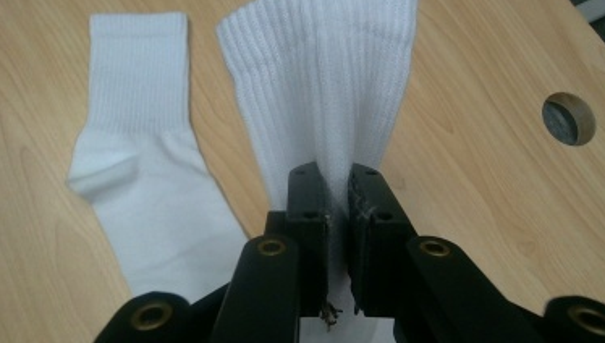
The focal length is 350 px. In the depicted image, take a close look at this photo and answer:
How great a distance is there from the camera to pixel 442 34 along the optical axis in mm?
311

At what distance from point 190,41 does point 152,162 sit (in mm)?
103

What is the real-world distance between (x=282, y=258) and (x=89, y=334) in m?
0.22

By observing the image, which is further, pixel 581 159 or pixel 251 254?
pixel 581 159

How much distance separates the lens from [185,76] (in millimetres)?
265

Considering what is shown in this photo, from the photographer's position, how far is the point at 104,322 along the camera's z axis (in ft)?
0.72

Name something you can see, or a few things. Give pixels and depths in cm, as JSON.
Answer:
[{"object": "ribbed white sock", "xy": [335, 81], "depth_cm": 10.7}]

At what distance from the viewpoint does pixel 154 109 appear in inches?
10.04

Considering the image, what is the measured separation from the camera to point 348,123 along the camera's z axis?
0.11m

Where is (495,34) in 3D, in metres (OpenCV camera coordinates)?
(0.174, -0.123, 0.319)

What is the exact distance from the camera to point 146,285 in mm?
227

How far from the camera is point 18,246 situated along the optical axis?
22.3 centimetres

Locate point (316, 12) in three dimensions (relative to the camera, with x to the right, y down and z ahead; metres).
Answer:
(0.004, -0.049, 0.108)

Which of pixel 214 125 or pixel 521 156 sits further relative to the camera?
pixel 521 156

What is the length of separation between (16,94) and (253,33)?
225 millimetres

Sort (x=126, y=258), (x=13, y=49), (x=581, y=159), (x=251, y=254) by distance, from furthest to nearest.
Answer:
(x=581, y=159)
(x=13, y=49)
(x=126, y=258)
(x=251, y=254)

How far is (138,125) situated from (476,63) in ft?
0.92

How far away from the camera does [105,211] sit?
0.23m
